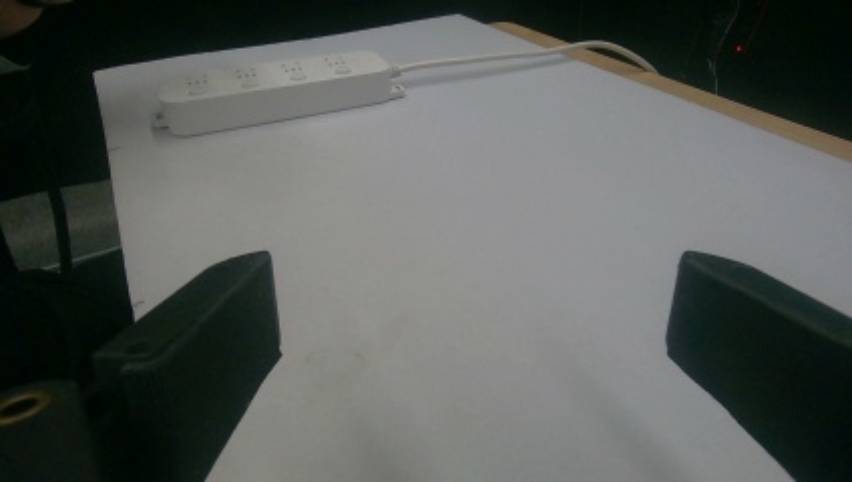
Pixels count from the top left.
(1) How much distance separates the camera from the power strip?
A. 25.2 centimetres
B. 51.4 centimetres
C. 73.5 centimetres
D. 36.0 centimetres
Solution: D
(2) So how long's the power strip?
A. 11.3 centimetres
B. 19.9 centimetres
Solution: B
